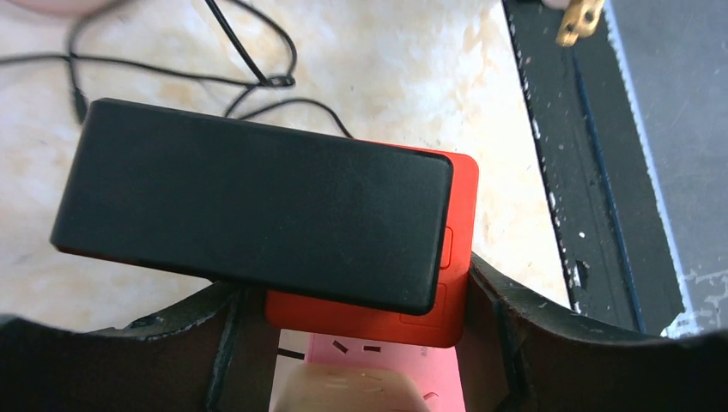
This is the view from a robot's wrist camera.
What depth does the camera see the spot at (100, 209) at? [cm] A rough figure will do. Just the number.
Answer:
6
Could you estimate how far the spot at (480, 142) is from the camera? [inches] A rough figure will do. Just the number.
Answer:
12
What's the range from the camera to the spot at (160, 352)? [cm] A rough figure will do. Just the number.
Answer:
6
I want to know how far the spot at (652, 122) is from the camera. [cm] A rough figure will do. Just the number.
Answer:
36
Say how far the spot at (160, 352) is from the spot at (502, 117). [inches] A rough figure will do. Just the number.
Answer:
12
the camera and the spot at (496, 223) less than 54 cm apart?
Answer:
Yep
